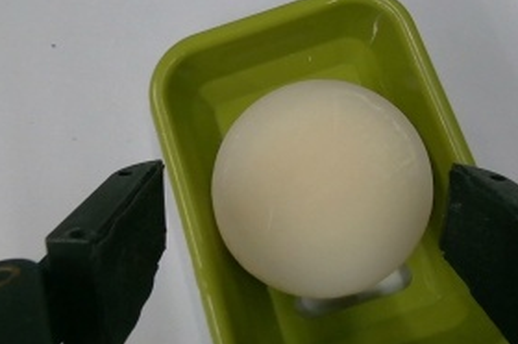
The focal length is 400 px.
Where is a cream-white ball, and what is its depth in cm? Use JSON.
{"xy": [322, 185], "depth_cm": 11.6}
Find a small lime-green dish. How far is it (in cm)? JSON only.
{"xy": [280, 52], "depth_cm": 14.8}
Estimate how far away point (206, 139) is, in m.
0.147
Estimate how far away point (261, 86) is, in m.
0.154
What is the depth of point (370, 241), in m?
0.113
